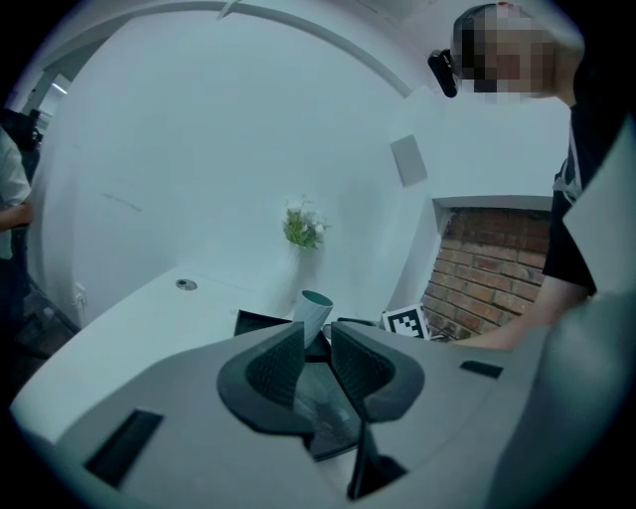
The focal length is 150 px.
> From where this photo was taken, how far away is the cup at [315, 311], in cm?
About 29.1 centimetres
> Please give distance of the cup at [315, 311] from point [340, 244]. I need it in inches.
About 14.9 inches
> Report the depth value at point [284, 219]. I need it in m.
About 0.480 metres
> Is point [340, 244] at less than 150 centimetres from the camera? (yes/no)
Yes
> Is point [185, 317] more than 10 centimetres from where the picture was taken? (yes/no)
Yes
